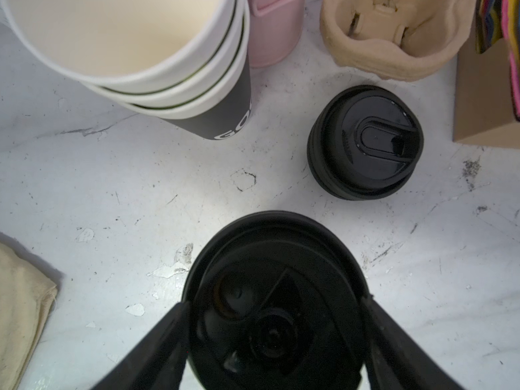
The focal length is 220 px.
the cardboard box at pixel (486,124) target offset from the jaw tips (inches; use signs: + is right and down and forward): +7, -2, +5
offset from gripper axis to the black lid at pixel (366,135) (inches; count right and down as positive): +3, -2
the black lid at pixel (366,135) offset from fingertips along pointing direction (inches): 4
